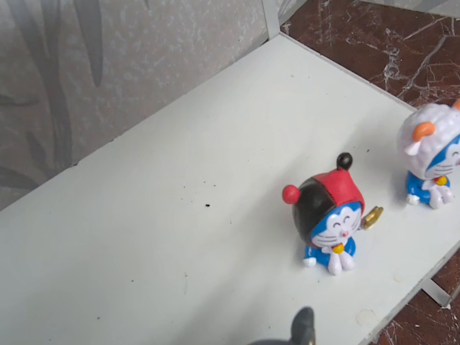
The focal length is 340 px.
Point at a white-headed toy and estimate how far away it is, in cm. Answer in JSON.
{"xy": [435, 136], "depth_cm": 13.9}
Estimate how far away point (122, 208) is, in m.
0.198
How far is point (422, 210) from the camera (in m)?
0.164
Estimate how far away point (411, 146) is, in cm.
14.0
